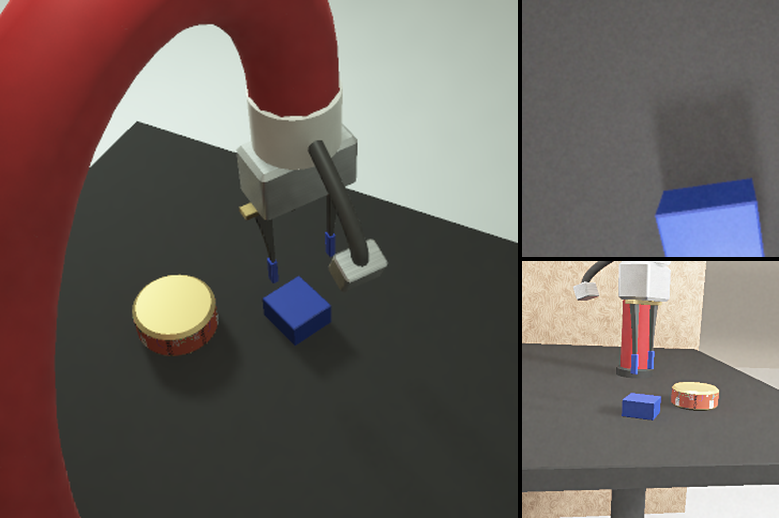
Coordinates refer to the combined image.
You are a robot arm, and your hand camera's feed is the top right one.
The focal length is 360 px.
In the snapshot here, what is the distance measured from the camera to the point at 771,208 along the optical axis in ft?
0.618

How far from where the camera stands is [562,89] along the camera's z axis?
7.54 inches

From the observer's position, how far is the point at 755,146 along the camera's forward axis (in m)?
0.181

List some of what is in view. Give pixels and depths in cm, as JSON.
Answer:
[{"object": "block", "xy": [713, 240], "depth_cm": 16.8}]

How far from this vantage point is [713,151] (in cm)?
18.6

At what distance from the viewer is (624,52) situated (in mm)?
181

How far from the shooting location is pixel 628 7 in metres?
0.175

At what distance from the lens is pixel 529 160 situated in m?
0.205

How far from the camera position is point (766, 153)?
18.1 centimetres
